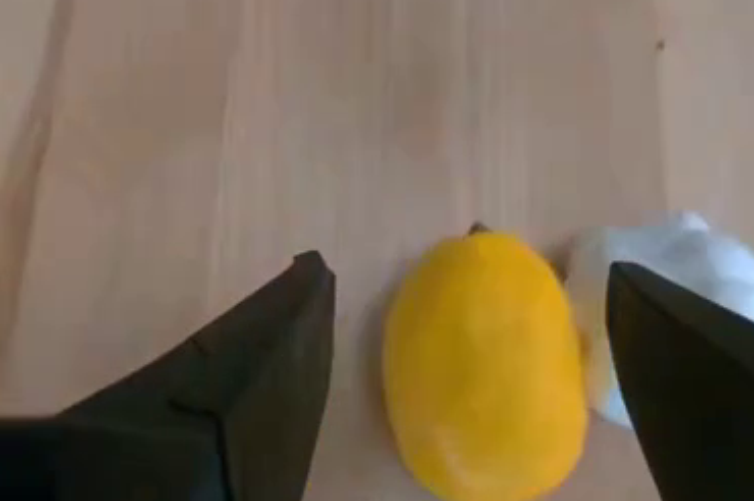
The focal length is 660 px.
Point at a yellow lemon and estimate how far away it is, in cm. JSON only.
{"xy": [479, 341], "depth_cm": 15.0}
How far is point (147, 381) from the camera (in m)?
0.06
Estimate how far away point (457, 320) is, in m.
0.15
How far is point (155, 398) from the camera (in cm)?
6.1
